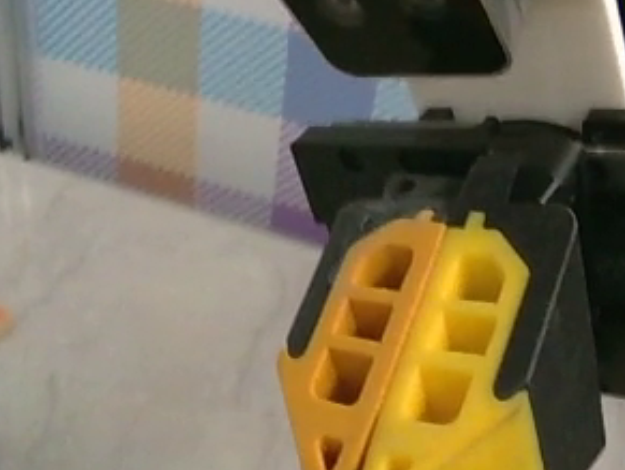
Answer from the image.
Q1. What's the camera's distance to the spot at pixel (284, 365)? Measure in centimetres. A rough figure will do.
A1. approximately 16 cm

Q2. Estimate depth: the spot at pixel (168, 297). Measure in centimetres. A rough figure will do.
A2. approximately 68 cm

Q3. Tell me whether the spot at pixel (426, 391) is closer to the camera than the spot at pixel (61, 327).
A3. yes

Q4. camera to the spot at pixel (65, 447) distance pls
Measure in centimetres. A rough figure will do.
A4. approximately 54 cm

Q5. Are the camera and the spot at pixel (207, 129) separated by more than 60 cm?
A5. yes

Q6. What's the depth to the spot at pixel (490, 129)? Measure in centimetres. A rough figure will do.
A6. approximately 18 cm

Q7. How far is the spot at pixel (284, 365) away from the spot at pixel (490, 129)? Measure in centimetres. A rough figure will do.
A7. approximately 7 cm

